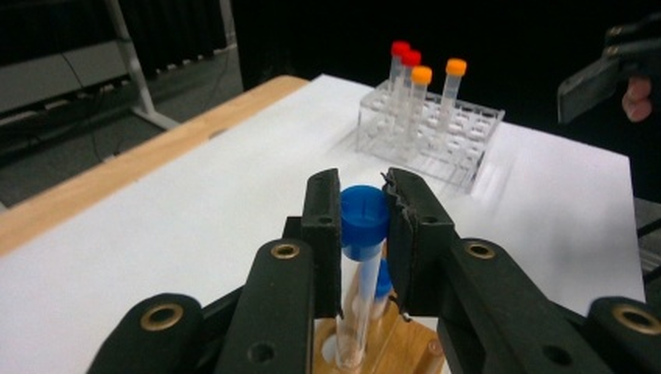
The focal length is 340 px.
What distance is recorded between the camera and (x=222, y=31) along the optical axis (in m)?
2.492

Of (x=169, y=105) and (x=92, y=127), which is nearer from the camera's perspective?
(x=92, y=127)

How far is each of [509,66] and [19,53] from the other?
1.813m

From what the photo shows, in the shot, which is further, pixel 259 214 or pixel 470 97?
pixel 470 97

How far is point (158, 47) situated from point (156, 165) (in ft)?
6.799

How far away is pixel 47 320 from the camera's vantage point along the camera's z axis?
10.24 inches

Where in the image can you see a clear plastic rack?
[435, 141]

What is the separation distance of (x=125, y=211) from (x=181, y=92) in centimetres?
190.8

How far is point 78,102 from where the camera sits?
1871 millimetres

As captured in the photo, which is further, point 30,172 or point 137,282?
point 30,172

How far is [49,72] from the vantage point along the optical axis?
1374 millimetres

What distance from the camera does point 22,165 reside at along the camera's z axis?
4.663 ft

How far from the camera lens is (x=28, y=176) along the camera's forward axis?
1.370 metres

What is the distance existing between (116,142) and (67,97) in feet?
1.930

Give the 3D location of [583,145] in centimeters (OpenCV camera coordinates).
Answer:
(35.8, -5.9, 47.5)

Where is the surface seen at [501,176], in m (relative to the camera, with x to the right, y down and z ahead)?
(0.211, -0.013, 0.418)

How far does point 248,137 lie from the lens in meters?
0.474

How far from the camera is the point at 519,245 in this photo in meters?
0.331
